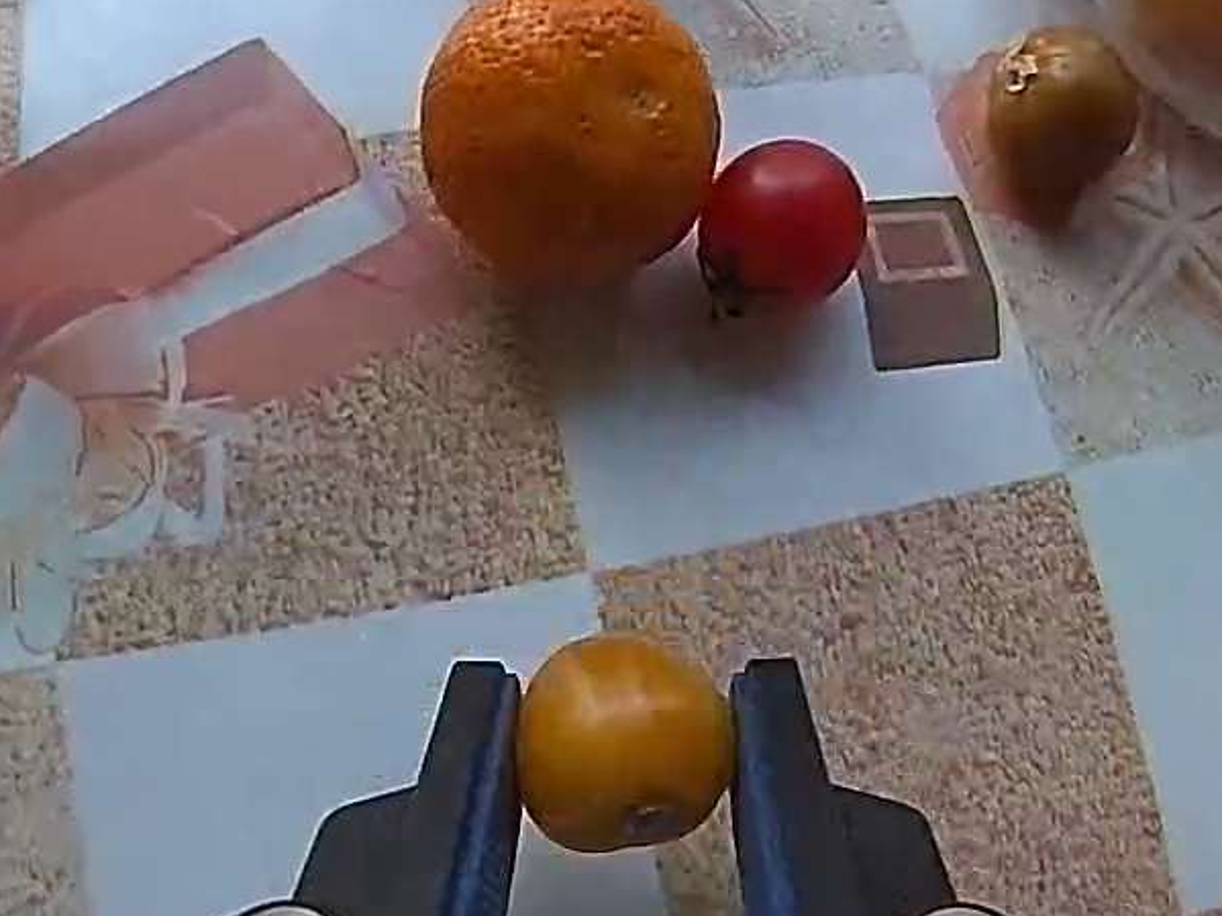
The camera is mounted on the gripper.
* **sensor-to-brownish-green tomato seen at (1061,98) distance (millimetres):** 165
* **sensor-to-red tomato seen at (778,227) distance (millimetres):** 151
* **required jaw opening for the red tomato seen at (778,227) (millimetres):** 21
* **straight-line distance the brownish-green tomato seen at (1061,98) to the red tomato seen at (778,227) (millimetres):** 49
